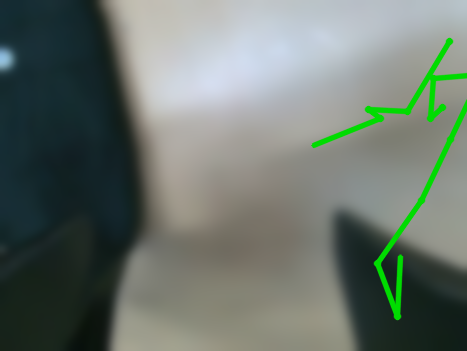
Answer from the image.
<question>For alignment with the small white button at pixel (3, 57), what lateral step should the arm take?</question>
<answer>13.6 cm to the left</answer>
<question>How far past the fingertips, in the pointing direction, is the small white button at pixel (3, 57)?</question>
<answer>Around 14.3 cm</answer>
